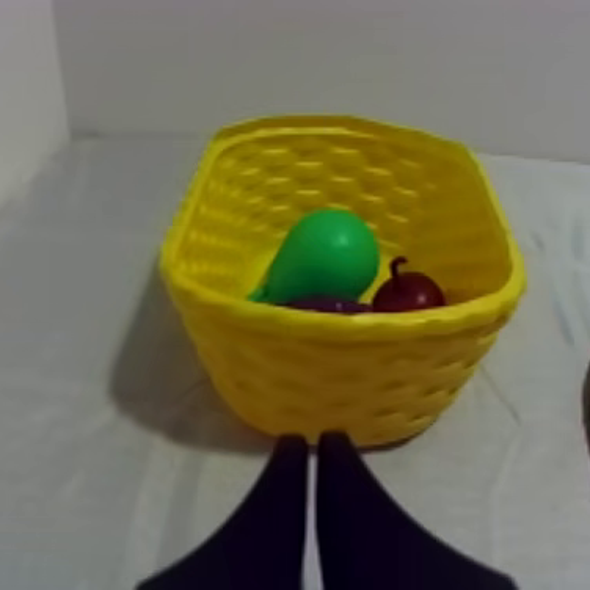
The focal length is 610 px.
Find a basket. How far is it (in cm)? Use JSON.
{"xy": [361, 374], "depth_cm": 28.1}
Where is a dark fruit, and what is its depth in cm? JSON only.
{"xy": [410, 294], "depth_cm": 39.2}
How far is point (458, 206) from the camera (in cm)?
40.2
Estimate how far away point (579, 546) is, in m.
0.280
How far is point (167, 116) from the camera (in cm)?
68.6
